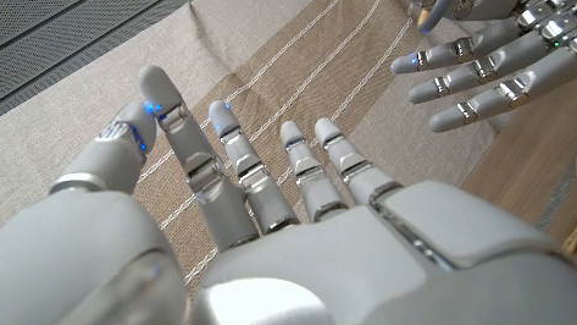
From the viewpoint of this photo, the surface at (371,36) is 794 millimetres away.
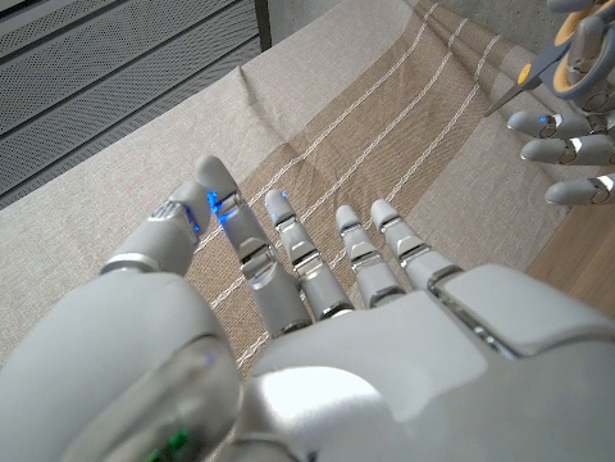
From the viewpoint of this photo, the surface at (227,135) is 688 millimetres away.
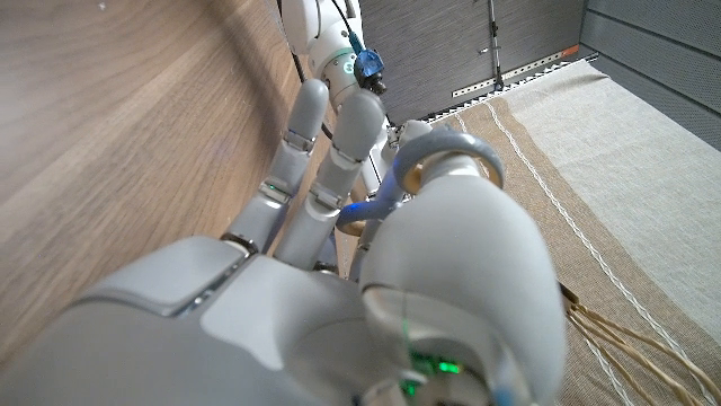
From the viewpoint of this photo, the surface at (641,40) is 1384 millimetres away.
